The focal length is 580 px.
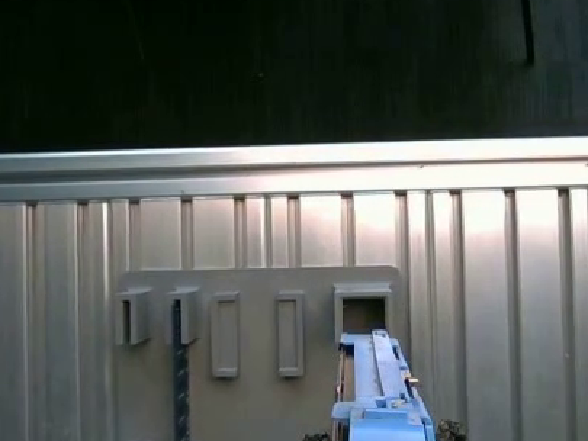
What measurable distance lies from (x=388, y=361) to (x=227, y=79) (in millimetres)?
1097

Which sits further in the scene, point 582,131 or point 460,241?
point 582,131

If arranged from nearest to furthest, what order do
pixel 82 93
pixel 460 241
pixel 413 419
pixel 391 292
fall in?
1. pixel 413 419
2. pixel 391 292
3. pixel 460 241
4. pixel 82 93

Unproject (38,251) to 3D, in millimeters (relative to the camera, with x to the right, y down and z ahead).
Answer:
(-188, 23, 441)

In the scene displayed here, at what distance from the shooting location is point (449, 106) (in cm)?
117.2

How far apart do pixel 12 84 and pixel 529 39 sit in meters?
1.11

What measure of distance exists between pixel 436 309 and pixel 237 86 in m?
0.92

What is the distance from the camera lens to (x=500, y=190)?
1.338ft

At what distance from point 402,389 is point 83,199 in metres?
0.33

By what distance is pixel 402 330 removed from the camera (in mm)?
403

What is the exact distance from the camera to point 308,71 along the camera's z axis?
1210 mm

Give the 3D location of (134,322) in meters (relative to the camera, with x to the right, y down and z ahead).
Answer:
(-0.109, 0.070, 0.404)

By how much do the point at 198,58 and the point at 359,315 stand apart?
965mm

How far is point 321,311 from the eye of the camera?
40.9cm

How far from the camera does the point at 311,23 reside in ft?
3.98

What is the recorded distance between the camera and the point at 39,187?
0.44 m

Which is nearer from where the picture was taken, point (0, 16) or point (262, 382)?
point (262, 382)

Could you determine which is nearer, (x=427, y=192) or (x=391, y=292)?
(x=391, y=292)

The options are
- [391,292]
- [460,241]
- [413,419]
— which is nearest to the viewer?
[413,419]

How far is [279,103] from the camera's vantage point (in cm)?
121.6

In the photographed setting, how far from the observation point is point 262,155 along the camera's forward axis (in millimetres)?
423

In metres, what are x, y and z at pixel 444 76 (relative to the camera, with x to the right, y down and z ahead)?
(0.315, -0.301, 1.174)

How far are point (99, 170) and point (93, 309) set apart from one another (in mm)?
103
